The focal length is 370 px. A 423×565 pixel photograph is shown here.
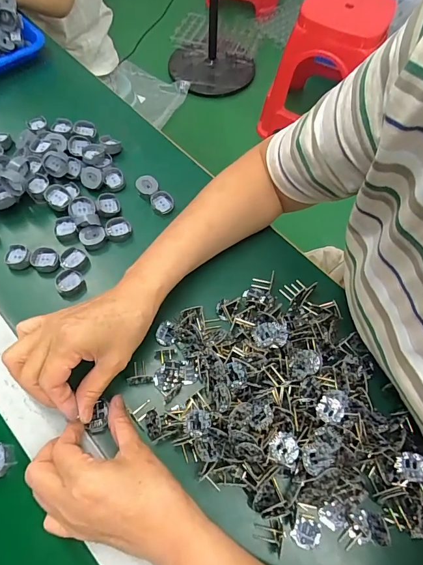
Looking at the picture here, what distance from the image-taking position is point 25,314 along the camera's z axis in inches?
15.20

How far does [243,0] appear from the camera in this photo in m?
1.76

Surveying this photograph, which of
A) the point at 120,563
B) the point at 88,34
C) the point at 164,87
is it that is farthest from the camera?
the point at 164,87

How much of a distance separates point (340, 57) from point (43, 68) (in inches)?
38.18

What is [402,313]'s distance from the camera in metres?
0.31

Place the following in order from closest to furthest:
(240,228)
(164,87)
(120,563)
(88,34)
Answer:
(120,563) → (240,228) → (88,34) → (164,87)

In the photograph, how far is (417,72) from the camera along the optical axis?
0.749 feet

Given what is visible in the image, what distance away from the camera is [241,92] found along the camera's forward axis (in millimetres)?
1560

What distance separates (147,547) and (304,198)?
33.8cm

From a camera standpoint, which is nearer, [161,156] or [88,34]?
[161,156]

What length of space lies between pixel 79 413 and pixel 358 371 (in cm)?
25.8

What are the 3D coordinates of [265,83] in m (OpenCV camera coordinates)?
(0.232, -0.854, 1.558)

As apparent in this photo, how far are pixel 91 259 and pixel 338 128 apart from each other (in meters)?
0.29

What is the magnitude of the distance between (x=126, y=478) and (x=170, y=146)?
0.39 metres

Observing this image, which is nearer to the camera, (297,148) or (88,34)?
(297,148)

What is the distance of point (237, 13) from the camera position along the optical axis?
1747 millimetres

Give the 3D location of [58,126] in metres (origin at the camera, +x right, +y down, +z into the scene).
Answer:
(-0.205, -0.209, 0.486)

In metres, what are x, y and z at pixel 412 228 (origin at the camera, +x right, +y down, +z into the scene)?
(0.150, -0.041, 0.276)

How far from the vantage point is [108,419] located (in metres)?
0.33

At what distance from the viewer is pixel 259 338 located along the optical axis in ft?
1.17

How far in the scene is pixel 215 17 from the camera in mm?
1455

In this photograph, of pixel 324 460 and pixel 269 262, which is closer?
pixel 324 460

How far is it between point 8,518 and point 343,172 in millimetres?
425
